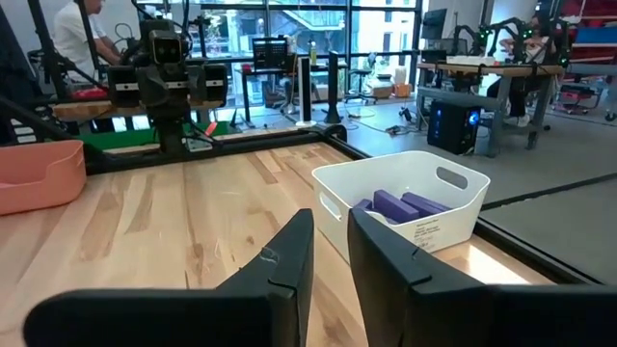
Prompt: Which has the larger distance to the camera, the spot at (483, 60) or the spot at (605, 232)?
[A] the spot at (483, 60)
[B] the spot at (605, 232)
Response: [A] the spot at (483, 60)

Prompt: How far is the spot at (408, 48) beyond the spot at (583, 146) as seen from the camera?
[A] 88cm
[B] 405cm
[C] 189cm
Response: [C] 189cm

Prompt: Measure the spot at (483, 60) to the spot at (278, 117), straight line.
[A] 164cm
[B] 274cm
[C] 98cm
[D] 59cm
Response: [B] 274cm

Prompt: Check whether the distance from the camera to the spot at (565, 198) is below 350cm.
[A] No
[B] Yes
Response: [B] Yes

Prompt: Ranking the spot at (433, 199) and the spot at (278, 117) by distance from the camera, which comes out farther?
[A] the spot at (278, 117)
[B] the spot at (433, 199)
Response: [A] the spot at (278, 117)

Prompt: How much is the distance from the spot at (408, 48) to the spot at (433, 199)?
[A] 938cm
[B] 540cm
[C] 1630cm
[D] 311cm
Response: [B] 540cm

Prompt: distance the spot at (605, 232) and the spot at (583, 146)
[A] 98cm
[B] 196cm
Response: [B] 196cm

